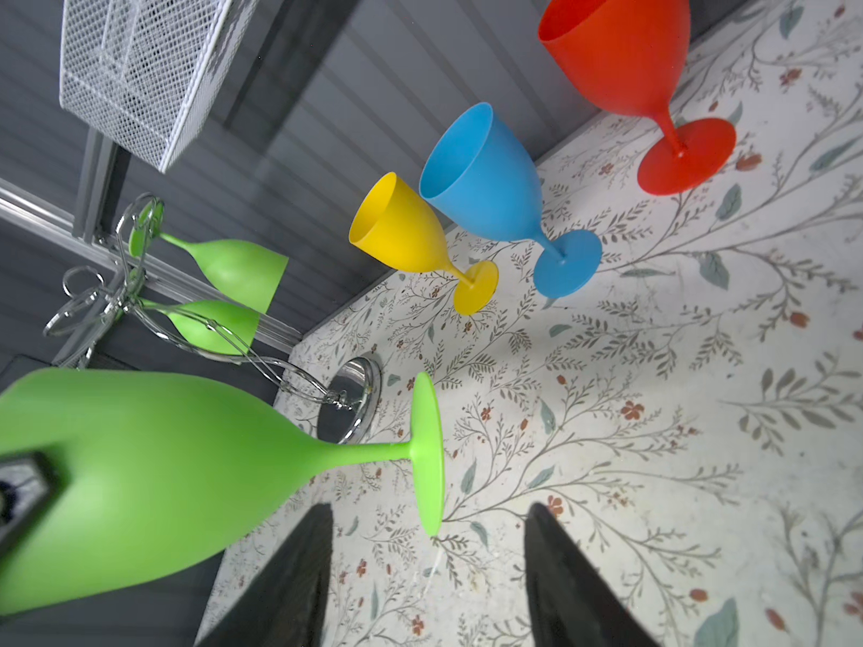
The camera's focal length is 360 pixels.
1. Seen from the camera, in which direction would pushing the red plastic goblet @ (617, 43) sideways never bring it nearer to the blue plastic goblet @ (481, 183): left or right?
right
2. Suppose a hand presses on the camera-view left side of the red plastic goblet @ (617, 43) and shoves it sideways; will the red plastic goblet @ (617, 43) go toward the gripper or away from the gripper?
away from the gripper
3. A graduated filter darkens the photo progressively toward its bottom edge. Which of the red plastic goblet @ (617, 43) or the yellow plastic goblet @ (398, 232) gets darkened more?
the yellow plastic goblet
4. If a second camera were placed far out along the first camera's view direction, facing back at it, which object would it see as closer, the red plastic goblet @ (617, 43) or the yellow plastic goblet @ (398, 232)?
the yellow plastic goblet
